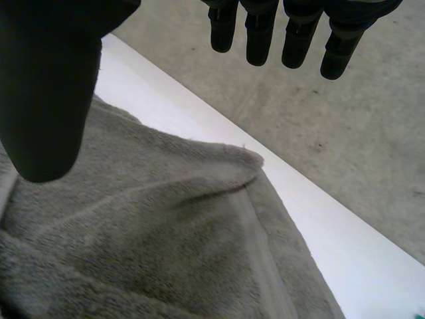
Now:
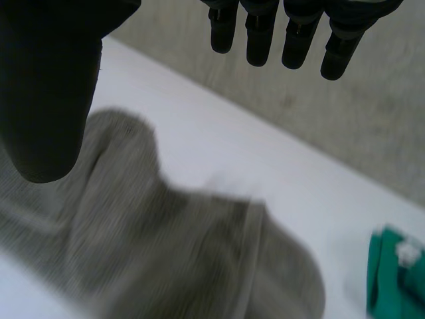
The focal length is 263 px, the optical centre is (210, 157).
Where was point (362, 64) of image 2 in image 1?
[404, 119]
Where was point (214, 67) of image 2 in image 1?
[243, 102]
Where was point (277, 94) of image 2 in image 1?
[307, 138]
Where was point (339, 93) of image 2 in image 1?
[375, 146]
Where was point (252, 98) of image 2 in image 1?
[279, 138]
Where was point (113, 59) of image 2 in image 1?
[144, 79]
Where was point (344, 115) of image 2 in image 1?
[379, 171]
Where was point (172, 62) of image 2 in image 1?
[201, 92]
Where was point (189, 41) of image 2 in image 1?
[222, 74]
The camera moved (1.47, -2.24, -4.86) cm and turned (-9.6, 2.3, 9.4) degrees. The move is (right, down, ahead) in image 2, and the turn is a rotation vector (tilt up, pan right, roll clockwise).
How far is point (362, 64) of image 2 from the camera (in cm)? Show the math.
In image 1: (404, 119)
Lens distortion: small
Without the rotation = (404, 119) rotated by (9.6, -2.3, -9.4) degrees = (385, 43)
Parallax in x = 385 - 362 = 23 px
Pixels from centre = 385 - 210 = 175 px
Depth = (focal length * move right - pixels from centre * move ahead) / parallax = (263 * 1.47 - 175 * (-4.86)) / 23 = (386.61 - (-850.5)) / 23 = 1237.11 / 23 = 53.8 cm
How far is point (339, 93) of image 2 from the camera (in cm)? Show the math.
In image 1: (375, 146)
Lens distortion: small
Without the rotation = (375, 146) rotated by (9.6, -2.3, -9.4) degrees = (358, 76)
Parallax in x = 358 - 339 = 19 px
Pixels from centre = 358 - 210 = 148 px
Depth = (focal length * move right - pixels from centre * move ahead) / parallax = (263 * 1.47 - 148 * (-4.86)) / 19 = (386.61 - (-719.28)) / 19 = 1105.89 / 19 = 58.2 cm
